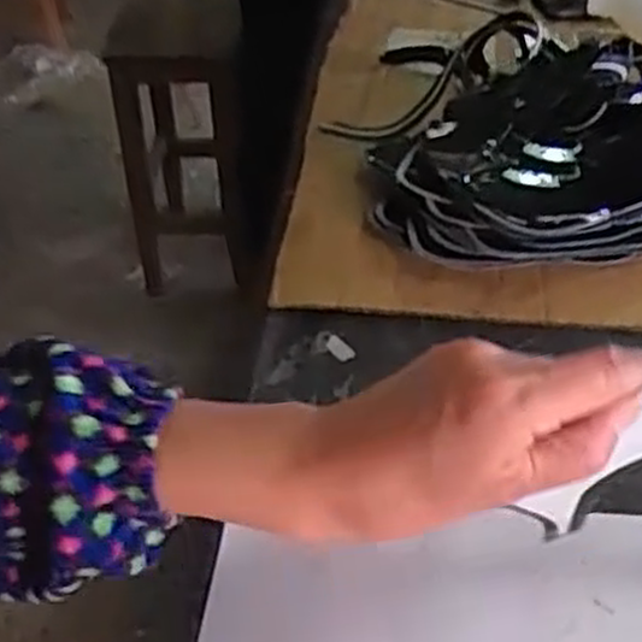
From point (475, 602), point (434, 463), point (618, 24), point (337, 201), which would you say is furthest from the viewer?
point (618, 24)

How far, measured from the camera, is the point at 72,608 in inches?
53.23

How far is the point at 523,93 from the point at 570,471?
0.55m

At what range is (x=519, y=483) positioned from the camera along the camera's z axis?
12.42 inches

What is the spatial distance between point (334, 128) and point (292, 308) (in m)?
0.27

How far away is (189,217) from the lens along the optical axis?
214.1cm

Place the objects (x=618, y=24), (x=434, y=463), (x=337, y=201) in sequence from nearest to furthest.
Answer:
(x=434, y=463), (x=337, y=201), (x=618, y=24)

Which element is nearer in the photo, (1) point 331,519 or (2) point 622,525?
(1) point 331,519

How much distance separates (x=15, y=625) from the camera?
1.34 meters

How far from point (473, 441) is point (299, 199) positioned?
1.656ft

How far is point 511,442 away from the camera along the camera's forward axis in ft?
1.00

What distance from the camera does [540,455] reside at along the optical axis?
1.035ft

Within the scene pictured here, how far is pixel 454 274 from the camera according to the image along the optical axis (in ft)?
2.17

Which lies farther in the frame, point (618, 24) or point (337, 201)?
point (618, 24)

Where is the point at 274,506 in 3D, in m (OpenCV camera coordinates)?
(-0.016, 0.067, 0.335)

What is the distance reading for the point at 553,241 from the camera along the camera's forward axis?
65.1 centimetres

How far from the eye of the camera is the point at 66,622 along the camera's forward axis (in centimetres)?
135.0

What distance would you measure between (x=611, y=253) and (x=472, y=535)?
11.09 inches

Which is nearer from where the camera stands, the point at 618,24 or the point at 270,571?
the point at 270,571

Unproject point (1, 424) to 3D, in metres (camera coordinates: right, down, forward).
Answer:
(-0.117, 0.039, 0.354)

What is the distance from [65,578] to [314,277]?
0.36 meters

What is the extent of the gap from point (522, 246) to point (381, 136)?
236mm

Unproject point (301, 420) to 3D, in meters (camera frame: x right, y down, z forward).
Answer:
(-0.007, 0.037, 0.345)
